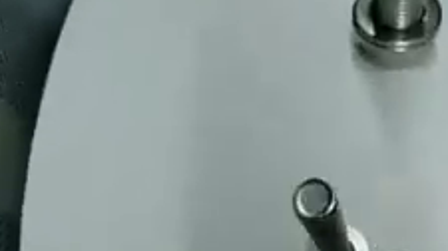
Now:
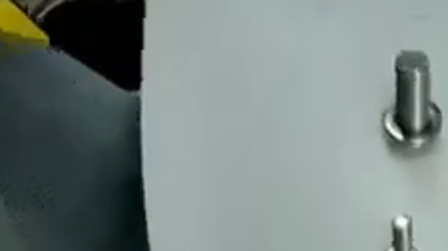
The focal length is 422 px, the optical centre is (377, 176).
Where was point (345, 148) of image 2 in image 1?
[296, 41]
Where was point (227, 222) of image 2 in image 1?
[122, 119]
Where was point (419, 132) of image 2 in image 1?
[402, 30]
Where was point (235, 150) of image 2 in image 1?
[161, 28]
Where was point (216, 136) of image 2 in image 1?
[146, 10]
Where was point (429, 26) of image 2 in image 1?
out of view
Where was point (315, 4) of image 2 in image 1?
out of view
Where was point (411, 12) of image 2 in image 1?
out of view
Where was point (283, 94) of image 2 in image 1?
out of view
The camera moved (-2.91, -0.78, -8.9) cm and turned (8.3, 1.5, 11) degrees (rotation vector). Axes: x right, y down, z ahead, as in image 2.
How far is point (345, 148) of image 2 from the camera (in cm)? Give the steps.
In image 1: (296, 41)
Lens distortion: too large to triangulate
Depth by eye ~ 27.8 cm
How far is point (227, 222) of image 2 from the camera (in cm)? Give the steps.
In image 1: (122, 119)
Lens distortion: too large to triangulate
Depth by eye ~ 25.7 cm
